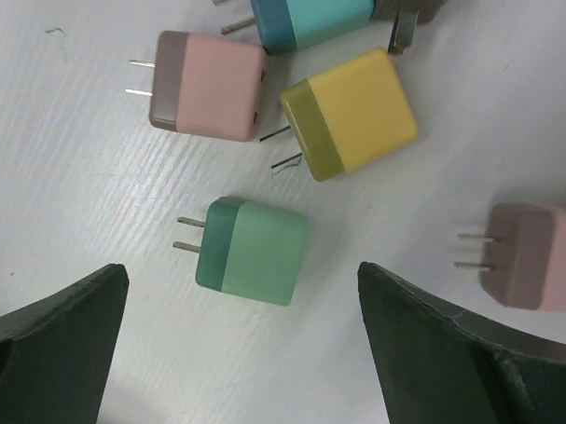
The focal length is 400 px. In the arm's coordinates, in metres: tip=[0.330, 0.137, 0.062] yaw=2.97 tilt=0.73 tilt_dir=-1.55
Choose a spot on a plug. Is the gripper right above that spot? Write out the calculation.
Plug: at (253, 249)
Going straight down, the gripper lands at: (250, 253)
Gap right in the picture ≈ 0.001 m
Gap up in the picture ≈ 0.002 m
Picture right, in the arm's axes = (cos(yaw), sin(yaw)) = (cos(2.97), sin(2.97)) = (-0.985, 0.171)
Picture up, in the arm's axes = (-sin(yaw), cos(yaw)) = (-0.171, -0.985)
Move = gap right × picture right + gap up × picture up = 0.001 × (-0.985, 0.171) + 0.002 × (-0.171, -0.985) = (-0.001, -0.002) m
New position = tip + move = (0.330, 0.137) + (-0.001, -0.002) = (0.329, 0.135) m
Length of the move = √((-0.001)² + (-0.002)²) = 0.002 m
Lined up (within 0.02 m)? 0.002 < 0.02, so yes
